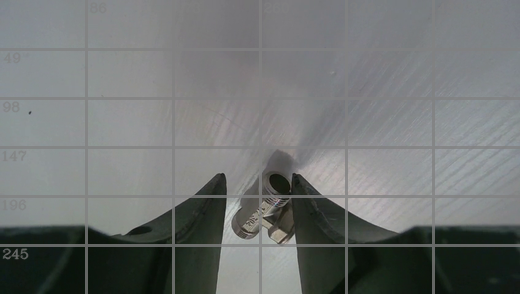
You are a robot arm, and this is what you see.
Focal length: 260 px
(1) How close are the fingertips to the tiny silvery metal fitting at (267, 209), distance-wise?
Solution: About 0.020 m
